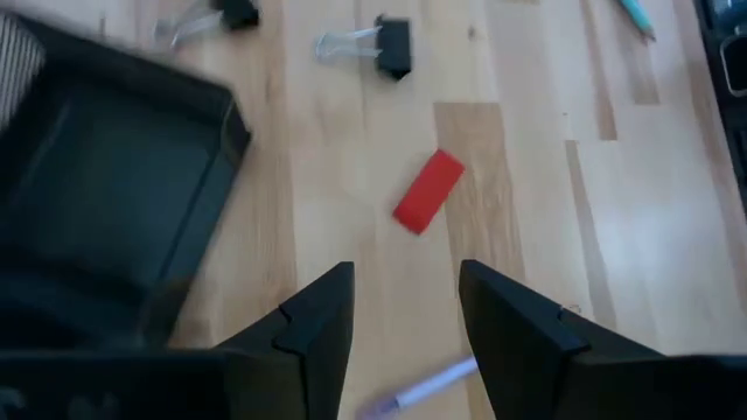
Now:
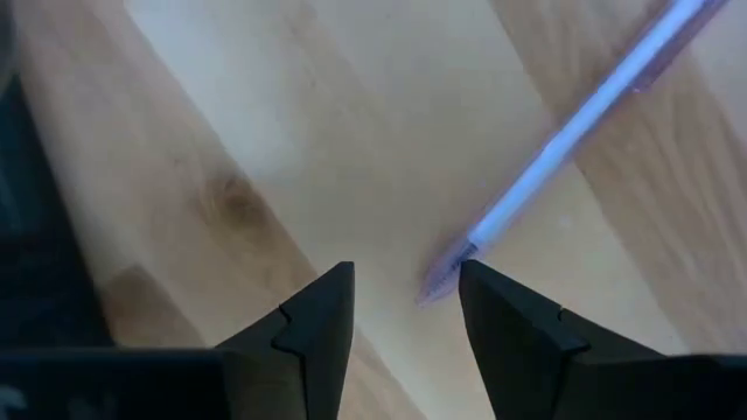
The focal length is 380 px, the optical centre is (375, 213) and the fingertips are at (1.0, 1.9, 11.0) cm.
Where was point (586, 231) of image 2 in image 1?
out of view
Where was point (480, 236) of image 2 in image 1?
[404, 401]
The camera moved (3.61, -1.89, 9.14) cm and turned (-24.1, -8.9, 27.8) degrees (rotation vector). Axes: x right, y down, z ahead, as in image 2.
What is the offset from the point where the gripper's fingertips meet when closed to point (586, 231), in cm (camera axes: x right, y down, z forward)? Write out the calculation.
Same point in image 1: out of view, so can't triangulate
Estimated depth ≈ 12.3 cm
Right of the camera = (x - centre x) × depth / focal length = (586 - 375) × 12.3 / 380 = 6.8 cm
Down from the camera = (y - centre y) × depth / focal length = (231 - 213) × 12.3 / 380 = 0.6 cm
From the fingertips = (right, down, depth) - fingertips = (6.8, 0.6, 12.3) - (1.0, 1.9, 11.0) = (5.8, -1.3, 1.3) cm
Would the fingertips close on that exact spot? no
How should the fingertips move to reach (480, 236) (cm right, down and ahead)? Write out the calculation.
Same point in image 1: (404, 401)
Lens distortion: too large to triangulate
Estimated depth ≈ 11.6 cm
Right of the camera = (x - centre x) × depth / focal length = (480 - 375) × 11.6 / 380 = 3.2 cm
Down from the camera = (y - centre y) × depth / focal length = (236 - 213) × 11.6 / 380 = 0.7 cm
From the fingertips = (right, down, depth) - fingertips = (3.2, 0.7, 11.6) - (1.0, 1.9, 11.0) = (2.2, -1.2, 0.6) cm
Would the fingertips close on that exact spot? maybe
